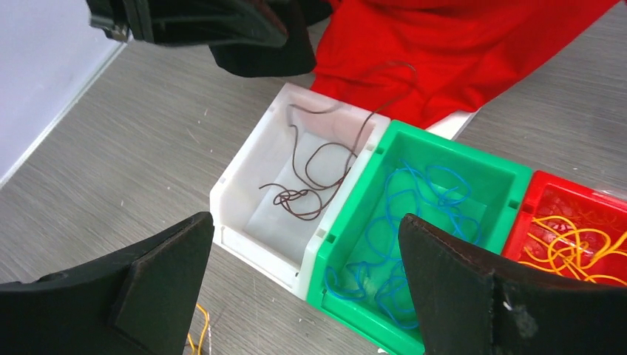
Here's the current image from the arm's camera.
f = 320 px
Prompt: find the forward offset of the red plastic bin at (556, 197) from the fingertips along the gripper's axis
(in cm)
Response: 6.6

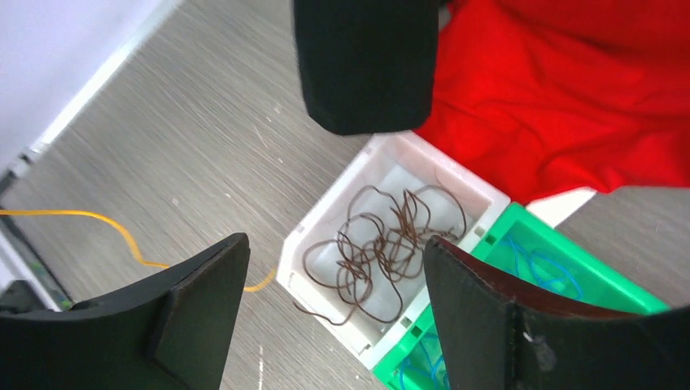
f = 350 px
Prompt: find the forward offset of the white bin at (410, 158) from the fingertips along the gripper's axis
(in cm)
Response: 15.4

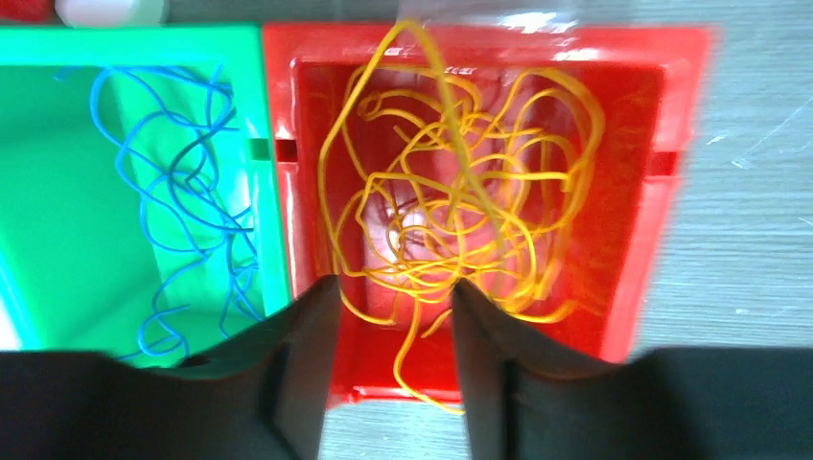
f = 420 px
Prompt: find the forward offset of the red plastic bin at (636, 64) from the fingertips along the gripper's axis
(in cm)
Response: 1.7

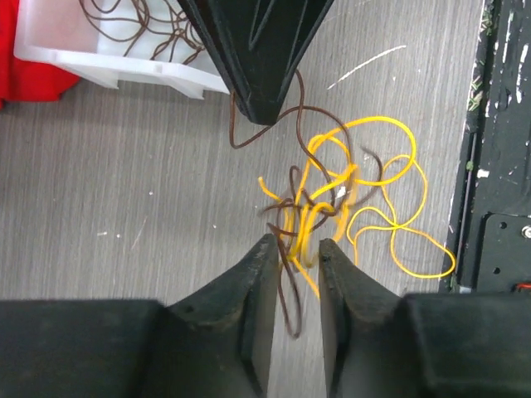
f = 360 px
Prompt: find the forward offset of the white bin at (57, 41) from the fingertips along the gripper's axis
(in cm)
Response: 22.1

